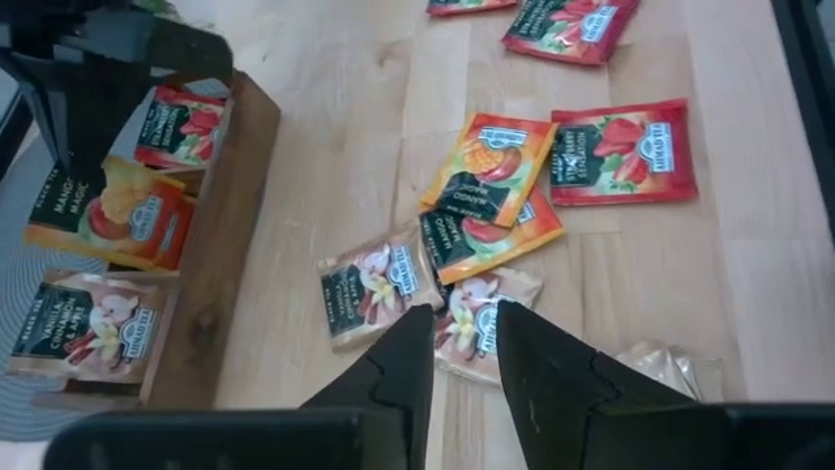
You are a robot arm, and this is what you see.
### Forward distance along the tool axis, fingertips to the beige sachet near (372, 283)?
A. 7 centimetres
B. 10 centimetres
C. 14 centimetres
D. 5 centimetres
C. 14 centimetres

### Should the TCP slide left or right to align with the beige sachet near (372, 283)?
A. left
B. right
A. left

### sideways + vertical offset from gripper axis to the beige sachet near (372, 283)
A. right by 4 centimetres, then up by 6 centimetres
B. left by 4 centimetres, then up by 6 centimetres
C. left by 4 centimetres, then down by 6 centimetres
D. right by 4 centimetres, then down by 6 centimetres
C. left by 4 centimetres, then down by 6 centimetres

